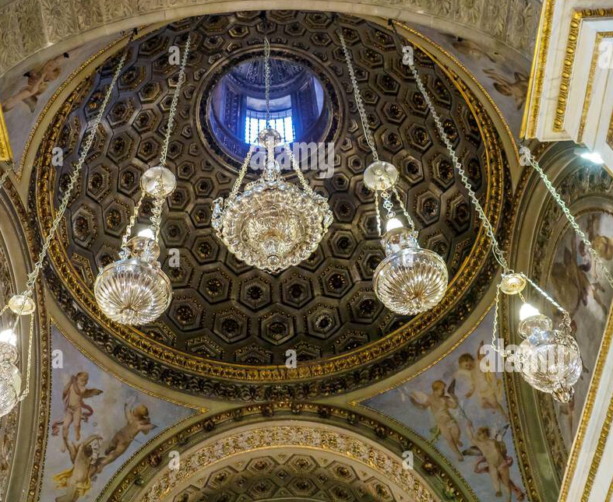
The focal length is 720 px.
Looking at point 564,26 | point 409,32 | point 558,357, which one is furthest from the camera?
point 409,32

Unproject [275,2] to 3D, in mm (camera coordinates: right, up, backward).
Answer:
(-322, 2562, -7216)

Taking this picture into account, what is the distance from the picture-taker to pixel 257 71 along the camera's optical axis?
14523 mm

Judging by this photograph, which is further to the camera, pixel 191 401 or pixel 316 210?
pixel 191 401

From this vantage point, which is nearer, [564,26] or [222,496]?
[564,26]

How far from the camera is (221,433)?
11921 millimetres

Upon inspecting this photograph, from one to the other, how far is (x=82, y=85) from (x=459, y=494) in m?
8.00

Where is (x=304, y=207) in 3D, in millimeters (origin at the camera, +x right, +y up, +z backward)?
(-21, 362, -5881)

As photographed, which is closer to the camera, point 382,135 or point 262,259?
point 262,259

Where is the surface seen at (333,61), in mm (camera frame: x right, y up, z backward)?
(455, 3182, -11803)

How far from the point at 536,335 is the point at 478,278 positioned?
23.5ft

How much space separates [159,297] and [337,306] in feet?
28.0

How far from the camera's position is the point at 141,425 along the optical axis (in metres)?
11.6

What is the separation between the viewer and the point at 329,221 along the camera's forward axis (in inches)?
246

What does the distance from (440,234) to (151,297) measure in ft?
26.4

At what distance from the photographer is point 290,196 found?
19.1ft

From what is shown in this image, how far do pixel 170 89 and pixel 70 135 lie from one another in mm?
2146

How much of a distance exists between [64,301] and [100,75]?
3.46m

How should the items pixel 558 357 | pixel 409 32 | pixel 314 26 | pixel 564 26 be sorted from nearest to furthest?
pixel 558 357, pixel 564 26, pixel 409 32, pixel 314 26

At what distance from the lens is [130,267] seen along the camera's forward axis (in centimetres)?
468

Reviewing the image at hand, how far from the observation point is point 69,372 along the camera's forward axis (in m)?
10.9

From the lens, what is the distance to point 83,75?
890 centimetres

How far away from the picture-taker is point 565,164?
8501 millimetres
